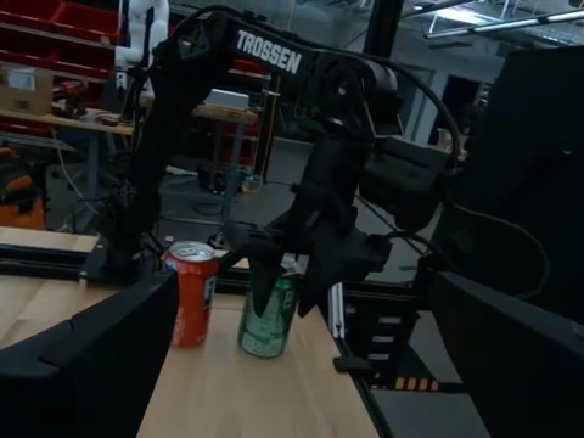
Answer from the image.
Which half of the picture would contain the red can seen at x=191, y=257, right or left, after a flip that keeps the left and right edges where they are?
left
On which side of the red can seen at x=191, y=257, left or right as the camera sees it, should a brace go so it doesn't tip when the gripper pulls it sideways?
right
